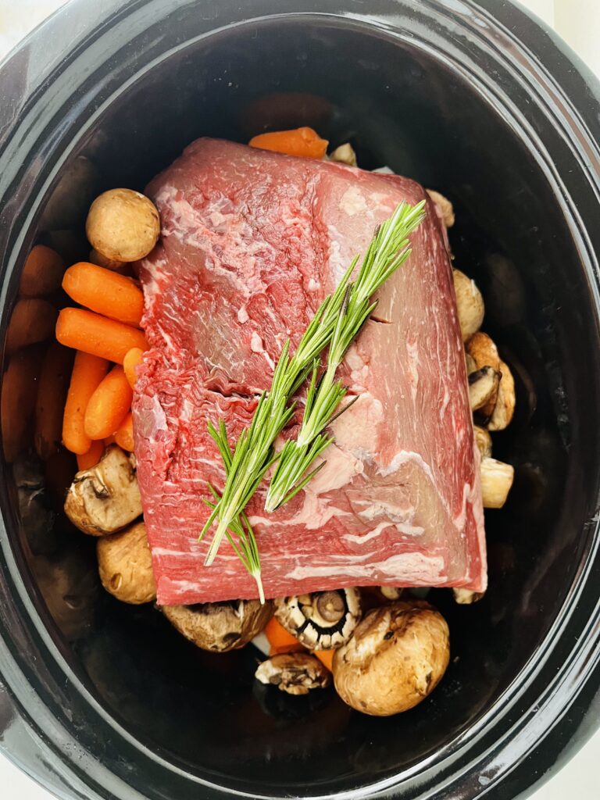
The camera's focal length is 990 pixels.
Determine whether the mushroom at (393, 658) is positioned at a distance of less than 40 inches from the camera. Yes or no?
Yes.

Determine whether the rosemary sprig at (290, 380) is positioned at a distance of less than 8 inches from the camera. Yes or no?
No.

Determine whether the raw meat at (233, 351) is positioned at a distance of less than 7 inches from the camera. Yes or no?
No.

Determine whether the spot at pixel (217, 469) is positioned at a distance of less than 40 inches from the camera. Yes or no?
Yes.

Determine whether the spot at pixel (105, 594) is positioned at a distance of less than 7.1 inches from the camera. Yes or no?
No.

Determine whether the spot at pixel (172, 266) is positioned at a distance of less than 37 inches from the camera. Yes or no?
Yes.

